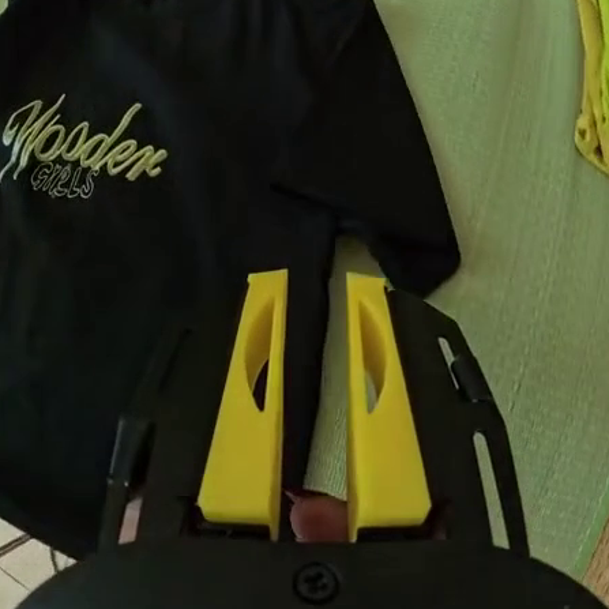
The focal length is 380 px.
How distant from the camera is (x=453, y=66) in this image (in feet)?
0.86

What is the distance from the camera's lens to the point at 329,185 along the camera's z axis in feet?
0.80

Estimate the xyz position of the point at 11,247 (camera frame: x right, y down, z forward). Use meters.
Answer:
(-0.243, -0.045, 0.260)

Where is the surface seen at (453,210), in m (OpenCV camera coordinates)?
(0.102, -0.064, 0.244)

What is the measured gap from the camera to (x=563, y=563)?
0.20m

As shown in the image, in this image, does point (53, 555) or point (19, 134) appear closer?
point (53, 555)

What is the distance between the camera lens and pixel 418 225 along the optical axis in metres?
0.23

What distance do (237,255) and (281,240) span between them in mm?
30

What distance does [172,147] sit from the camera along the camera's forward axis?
0.866 feet

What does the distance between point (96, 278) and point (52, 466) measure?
0.466 feet

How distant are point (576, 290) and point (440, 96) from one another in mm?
179

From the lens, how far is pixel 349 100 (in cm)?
25.6

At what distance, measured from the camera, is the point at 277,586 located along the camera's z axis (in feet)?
0.15

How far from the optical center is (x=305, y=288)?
0.23 m

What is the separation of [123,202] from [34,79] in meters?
0.21

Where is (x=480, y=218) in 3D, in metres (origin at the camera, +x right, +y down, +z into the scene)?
(0.121, -0.059, 0.243)

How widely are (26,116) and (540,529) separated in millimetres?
551

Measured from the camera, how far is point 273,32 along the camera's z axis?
272mm

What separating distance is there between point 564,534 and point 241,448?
0.28 meters
